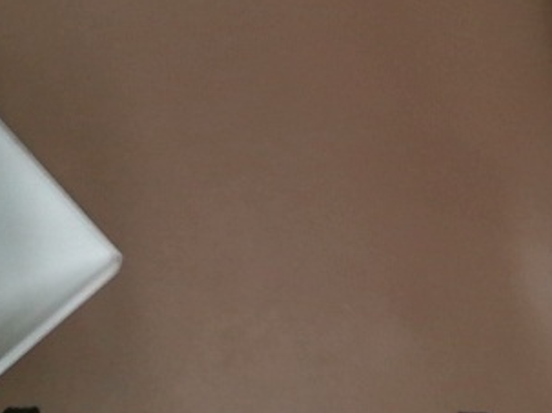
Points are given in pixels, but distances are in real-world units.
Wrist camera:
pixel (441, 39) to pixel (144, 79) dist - 24.0 cm
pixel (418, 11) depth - 56.1 cm
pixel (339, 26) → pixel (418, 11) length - 7.0 cm
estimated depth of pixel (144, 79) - 50.2 cm
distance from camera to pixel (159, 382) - 49.2 cm
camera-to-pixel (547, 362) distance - 55.4 cm
